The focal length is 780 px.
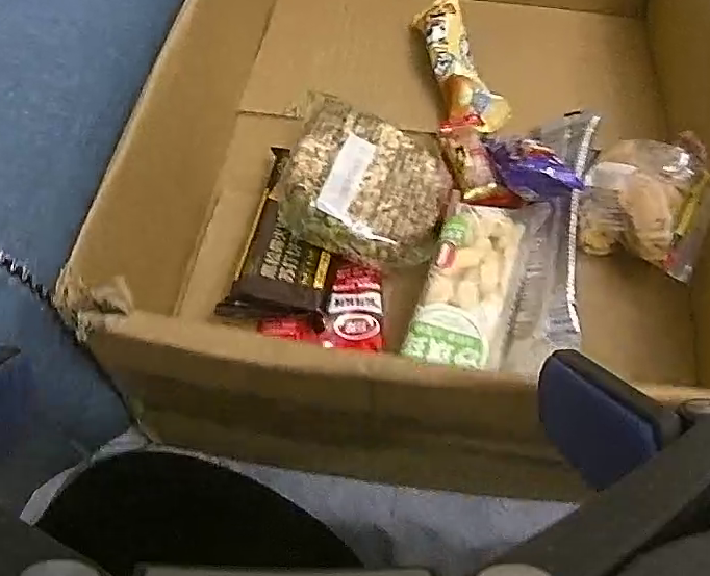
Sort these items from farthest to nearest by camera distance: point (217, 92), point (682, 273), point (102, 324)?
point (217, 92), point (682, 273), point (102, 324)

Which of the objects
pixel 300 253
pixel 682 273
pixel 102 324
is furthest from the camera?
pixel 300 253

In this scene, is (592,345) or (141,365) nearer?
(141,365)

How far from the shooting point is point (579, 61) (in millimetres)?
482

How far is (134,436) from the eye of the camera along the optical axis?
14.98 inches

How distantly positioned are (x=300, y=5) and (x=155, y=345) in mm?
326

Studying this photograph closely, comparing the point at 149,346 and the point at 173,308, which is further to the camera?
the point at 173,308

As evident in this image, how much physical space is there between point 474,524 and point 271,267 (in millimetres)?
161

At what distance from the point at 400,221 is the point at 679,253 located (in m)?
0.14

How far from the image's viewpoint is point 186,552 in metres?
0.35

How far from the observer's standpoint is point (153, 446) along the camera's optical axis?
1.249 feet

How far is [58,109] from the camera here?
0.33 metres

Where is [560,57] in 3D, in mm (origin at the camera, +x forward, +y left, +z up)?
(484, -138, 148)

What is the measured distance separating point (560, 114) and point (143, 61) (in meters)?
0.25

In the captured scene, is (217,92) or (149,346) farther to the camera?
(217,92)

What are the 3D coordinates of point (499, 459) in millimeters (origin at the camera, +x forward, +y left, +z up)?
(322, -61, -74)

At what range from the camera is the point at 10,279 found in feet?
0.94

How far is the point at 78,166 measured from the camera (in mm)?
327

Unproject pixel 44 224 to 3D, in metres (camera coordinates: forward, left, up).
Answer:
(0.304, 0.129, 0.024)

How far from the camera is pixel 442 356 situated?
34.2cm

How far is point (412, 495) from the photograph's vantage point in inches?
14.63

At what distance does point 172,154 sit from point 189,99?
0.04 metres

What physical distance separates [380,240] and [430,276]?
0.095 ft
